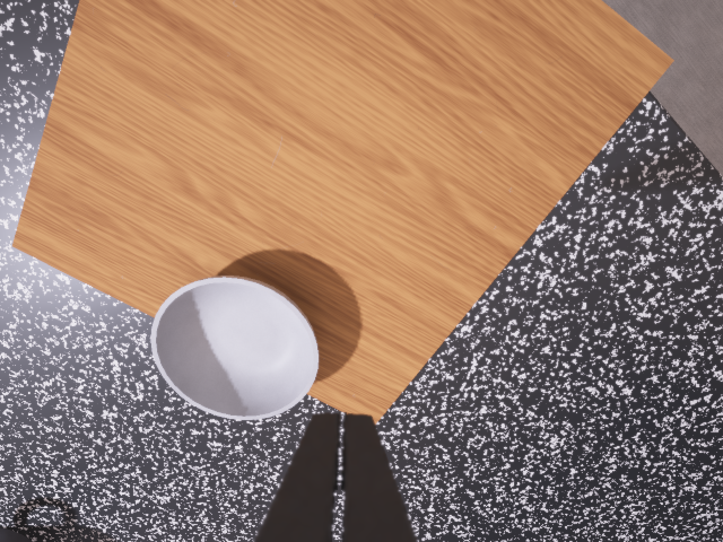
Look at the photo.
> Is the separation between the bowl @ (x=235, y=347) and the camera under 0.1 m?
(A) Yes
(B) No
(B) No
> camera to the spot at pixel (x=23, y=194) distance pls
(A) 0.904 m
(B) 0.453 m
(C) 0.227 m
(C) 0.227 m
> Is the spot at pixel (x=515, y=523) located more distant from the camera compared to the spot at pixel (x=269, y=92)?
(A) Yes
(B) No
(A) Yes
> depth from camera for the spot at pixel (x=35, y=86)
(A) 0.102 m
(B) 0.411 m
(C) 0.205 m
(C) 0.205 m
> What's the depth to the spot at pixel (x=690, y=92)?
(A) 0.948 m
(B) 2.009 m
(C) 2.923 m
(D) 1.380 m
(A) 0.948 m
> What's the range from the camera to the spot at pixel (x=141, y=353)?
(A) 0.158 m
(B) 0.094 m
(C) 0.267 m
(C) 0.267 m
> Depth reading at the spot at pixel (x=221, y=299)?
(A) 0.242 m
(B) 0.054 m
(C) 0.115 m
(A) 0.242 m
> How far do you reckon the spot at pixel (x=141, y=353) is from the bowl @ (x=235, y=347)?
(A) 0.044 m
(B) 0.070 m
(B) 0.070 m
